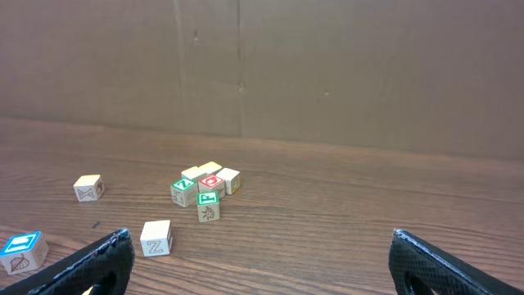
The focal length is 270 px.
Question: More than 80 mm wide: is that true of the whitish block?
Answer: No.

